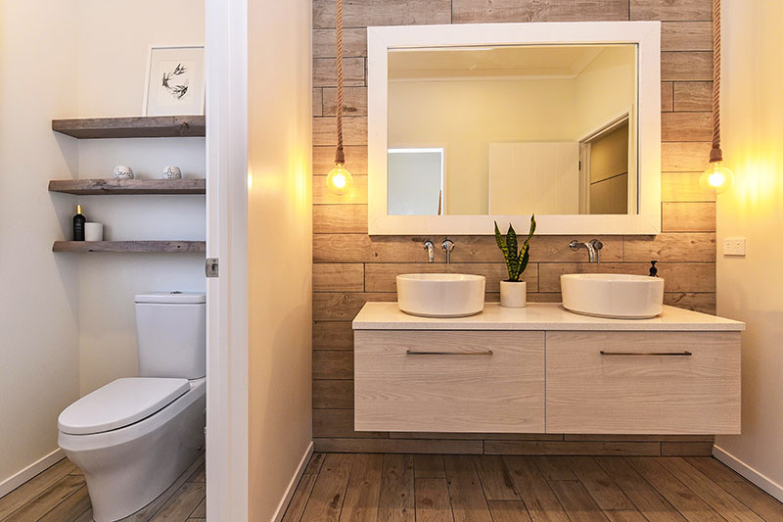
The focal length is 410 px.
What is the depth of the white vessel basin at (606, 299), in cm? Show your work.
Opposite edges: (561, 294), (663, 298)
Actual size ≈ 38.7 cm
Size in the image = √((663 − 561)² + (298 − 294)²) = 102 px
Distance from the camera = focal length × actual size ÷ size in the image = 410 × 38.7 ÷ 102 = 155.6 cm
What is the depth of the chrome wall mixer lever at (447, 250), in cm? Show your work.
Opposite edges: (444, 239), (451, 262)
Actual size ≈ 11.4 cm
Size in the image = √((451 − 444)² + (262 − 239)²) = 24 px
Distance from the camera = focal length × actual size ÷ size in the image = 410 × 11.4 ÷ 24 = 194.8 cm
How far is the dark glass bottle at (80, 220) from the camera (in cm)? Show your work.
Opposite edges: (80, 204), (78, 241)
Actual size ≈ 18.2 cm
Size in the image = √((80 − 78)² + (241 − 204)²) = 37 px
Distance from the camera = focal length × actual size ÷ size in the image = 410 × 18.2 ÷ 37 = 201.7 cm
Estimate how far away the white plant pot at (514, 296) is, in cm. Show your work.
Opposite edges: (513, 281), (513, 308)
Actual size ≈ 12.0 cm
Size in the image = 308 − 281 = 27 px
Distance from the camera = focal length × actual size ÷ size in the image = 410 × 12.0 ÷ 27 = 182.2 cm
